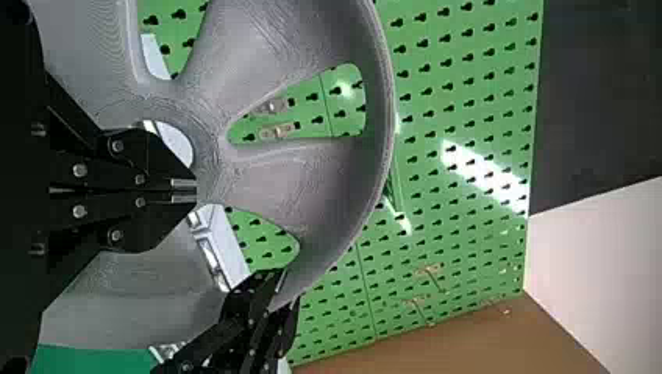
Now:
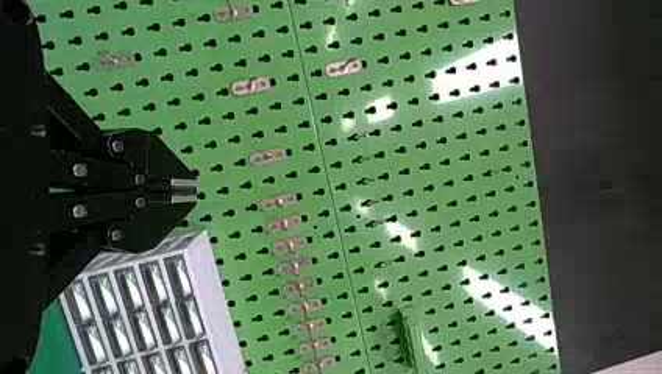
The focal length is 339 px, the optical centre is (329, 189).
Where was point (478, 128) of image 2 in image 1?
out of view
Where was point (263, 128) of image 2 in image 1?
out of view
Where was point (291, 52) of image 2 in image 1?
out of view
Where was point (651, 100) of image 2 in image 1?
out of view
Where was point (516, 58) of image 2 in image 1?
out of view
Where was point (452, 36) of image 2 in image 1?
out of view
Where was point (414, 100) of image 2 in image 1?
out of view
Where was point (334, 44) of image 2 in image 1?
out of view
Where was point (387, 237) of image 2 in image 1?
hidden
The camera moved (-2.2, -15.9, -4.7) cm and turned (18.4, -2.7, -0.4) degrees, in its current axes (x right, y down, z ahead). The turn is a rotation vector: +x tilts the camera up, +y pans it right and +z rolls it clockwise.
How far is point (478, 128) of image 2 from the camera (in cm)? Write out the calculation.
Same point in image 1: out of view, so can't triangulate
Estimated depth ~ 77.1 cm
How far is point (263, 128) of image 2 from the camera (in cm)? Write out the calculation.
Same point in image 1: out of view, so can't triangulate
Estimated depth ~ 70.8 cm
